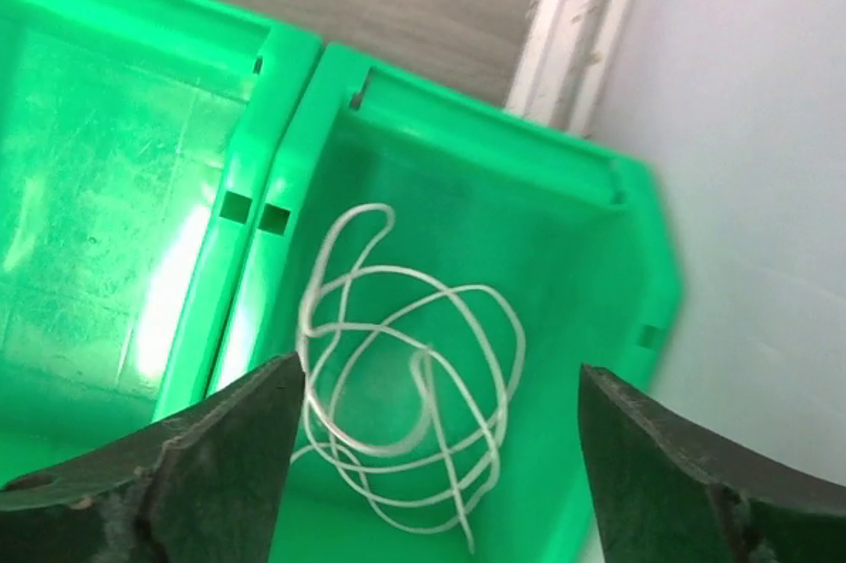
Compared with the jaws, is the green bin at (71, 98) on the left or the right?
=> Left.
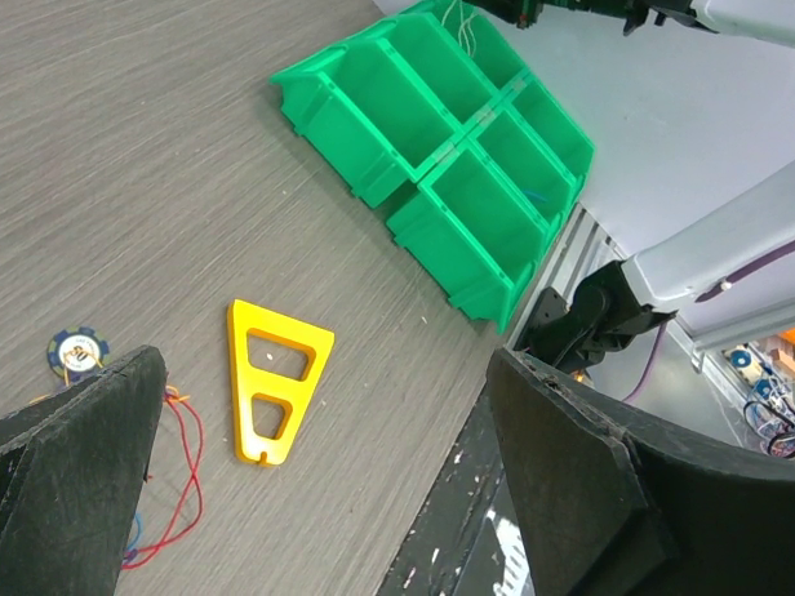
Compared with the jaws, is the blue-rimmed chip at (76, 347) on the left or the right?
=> Left.
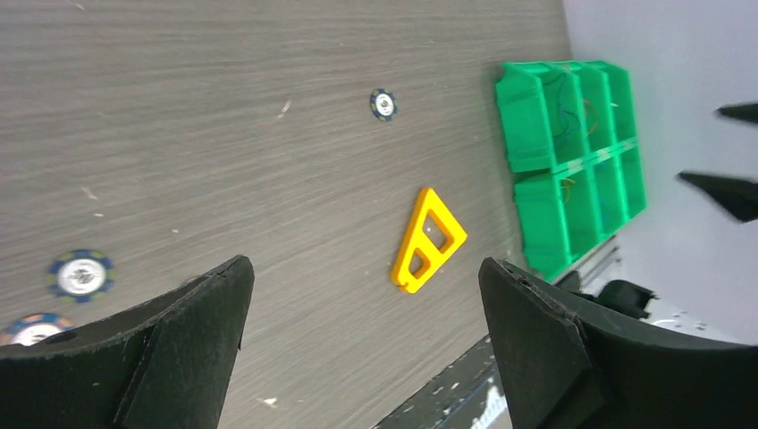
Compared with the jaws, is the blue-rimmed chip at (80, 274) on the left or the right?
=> Left.
